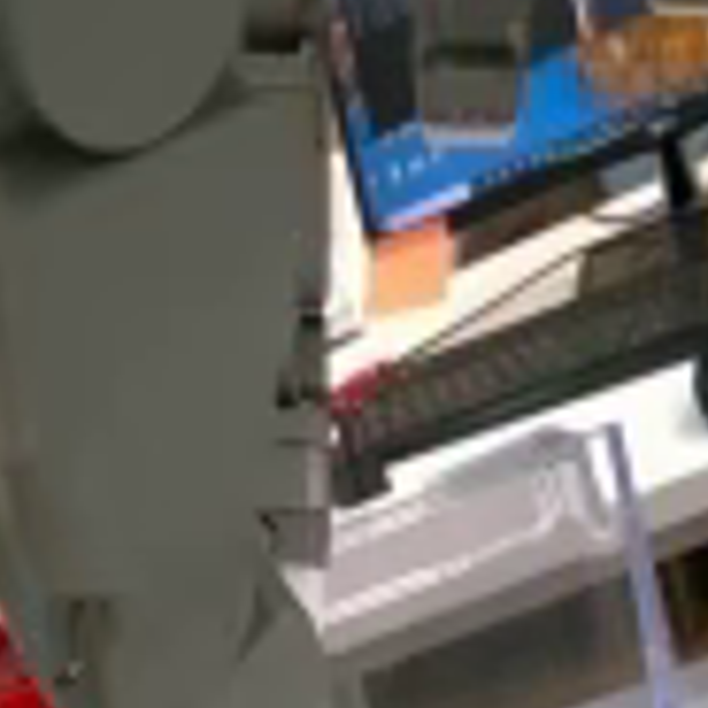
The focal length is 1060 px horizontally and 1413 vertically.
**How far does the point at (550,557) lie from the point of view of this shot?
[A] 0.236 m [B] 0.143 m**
[A]

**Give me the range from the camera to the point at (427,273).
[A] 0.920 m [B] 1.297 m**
[A]

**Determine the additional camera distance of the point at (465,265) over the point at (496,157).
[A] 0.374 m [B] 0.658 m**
[A]

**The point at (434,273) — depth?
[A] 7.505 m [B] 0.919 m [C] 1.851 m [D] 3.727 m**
[B]

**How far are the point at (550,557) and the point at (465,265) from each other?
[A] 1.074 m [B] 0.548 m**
[A]

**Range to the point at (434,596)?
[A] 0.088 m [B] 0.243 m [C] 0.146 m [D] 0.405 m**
[B]

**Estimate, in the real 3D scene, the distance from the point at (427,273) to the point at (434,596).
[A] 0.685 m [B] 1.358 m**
[A]

